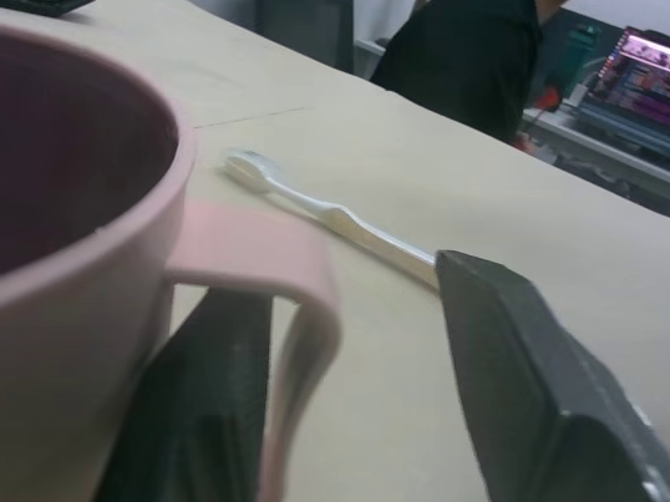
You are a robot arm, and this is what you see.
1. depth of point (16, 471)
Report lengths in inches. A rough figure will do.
3
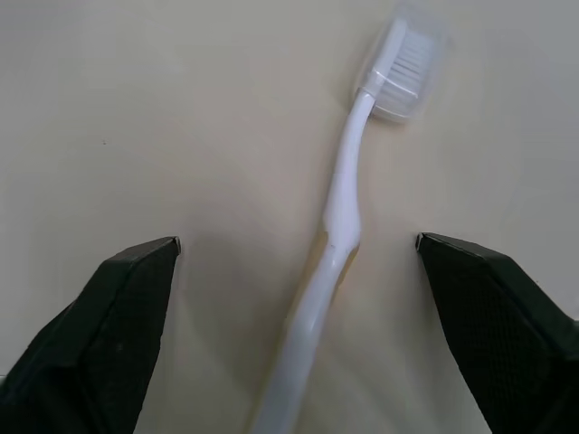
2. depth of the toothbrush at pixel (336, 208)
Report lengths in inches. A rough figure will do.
4
